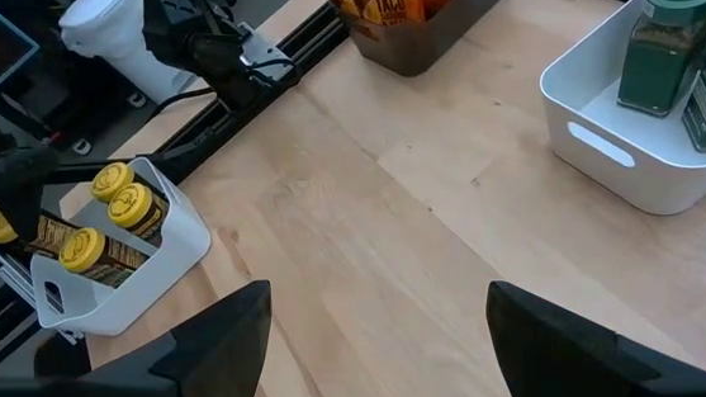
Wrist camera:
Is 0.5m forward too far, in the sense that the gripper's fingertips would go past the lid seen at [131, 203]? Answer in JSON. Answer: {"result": true}
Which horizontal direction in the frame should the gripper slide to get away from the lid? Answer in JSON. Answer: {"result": "right"}
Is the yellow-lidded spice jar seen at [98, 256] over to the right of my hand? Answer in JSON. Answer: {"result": false}
